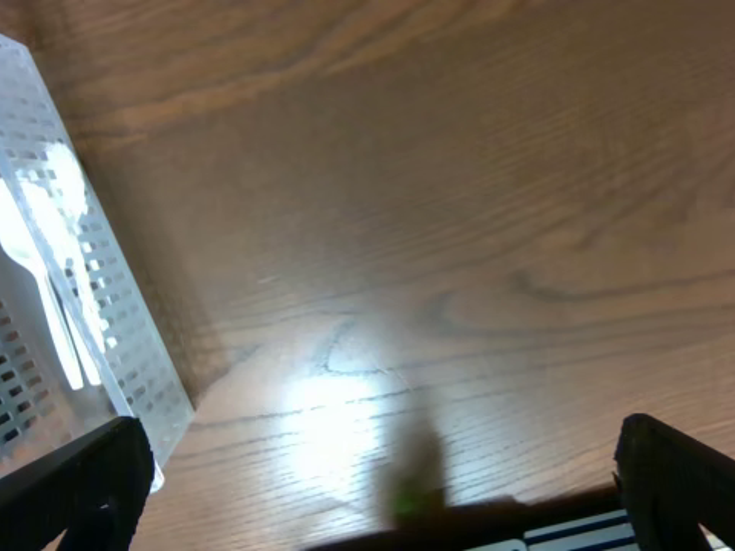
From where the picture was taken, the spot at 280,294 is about three hundred ninety-seven millimetres away.
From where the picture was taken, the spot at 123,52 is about three hundred sixty-eight millimetres away.
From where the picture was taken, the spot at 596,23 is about three hundred forty-one millimetres away.
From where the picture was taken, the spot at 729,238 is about three hundred sixty-three millimetres away.
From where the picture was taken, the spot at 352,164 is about three hundred seventy-two millimetres away.
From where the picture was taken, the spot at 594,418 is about three hundred ninety-nine millimetres away.
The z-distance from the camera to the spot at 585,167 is three hundred sixty-one millimetres.
